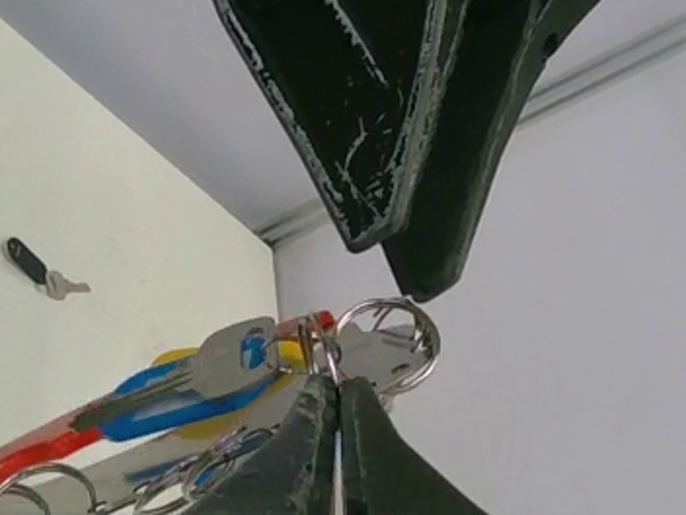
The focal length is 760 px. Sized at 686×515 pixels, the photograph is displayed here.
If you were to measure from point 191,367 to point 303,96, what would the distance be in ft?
0.222

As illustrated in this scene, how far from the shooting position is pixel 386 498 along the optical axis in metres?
0.086

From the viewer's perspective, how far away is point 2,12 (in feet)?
2.507

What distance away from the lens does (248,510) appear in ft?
0.266

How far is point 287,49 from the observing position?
0.610 ft

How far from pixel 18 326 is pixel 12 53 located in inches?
11.17

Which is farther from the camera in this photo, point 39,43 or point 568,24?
point 39,43

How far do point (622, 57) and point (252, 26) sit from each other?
0.838 meters

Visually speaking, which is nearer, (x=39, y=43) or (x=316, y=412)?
(x=316, y=412)

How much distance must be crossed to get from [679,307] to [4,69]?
677 mm

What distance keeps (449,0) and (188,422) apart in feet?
0.352

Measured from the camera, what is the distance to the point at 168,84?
0.875 meters

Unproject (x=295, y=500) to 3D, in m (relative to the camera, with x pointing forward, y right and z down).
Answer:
(0.085, -0.005, 0.028)

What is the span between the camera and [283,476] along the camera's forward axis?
0.302ft

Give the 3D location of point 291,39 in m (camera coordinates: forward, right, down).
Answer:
(0.187, -0.012, -0.052)

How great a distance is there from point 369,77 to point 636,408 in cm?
63.8

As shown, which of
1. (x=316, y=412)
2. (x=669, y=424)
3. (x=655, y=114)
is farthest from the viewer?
(x=655, y=114)

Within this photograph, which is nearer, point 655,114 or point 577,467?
point 577,467

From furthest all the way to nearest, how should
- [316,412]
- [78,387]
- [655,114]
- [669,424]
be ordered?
[655,114], [669,424], [78,387], [316,412]

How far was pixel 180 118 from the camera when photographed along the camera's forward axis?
0.915 meters

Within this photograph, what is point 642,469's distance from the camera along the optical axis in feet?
2.259

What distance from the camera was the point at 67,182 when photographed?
70.4 centimetres

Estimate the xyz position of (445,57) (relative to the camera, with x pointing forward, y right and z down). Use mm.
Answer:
(167, 22, -43)
